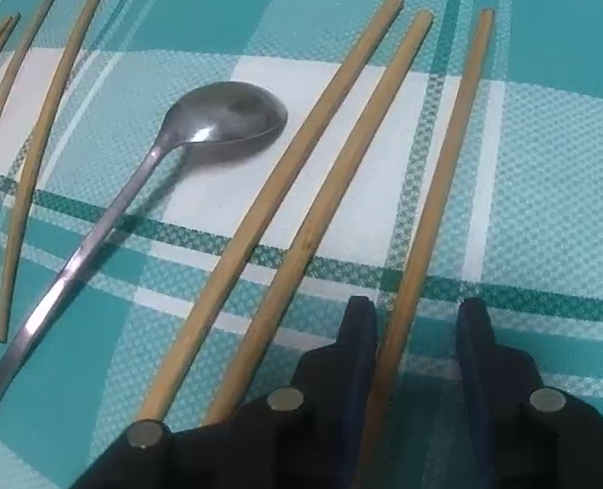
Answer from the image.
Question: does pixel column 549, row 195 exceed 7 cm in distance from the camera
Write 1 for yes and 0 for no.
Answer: 1

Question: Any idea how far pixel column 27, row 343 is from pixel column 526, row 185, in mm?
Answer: 179

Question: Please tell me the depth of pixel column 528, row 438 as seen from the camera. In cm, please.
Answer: 6.9

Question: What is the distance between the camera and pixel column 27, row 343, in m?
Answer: 0.146

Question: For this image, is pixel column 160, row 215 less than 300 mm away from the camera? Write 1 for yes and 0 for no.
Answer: 1

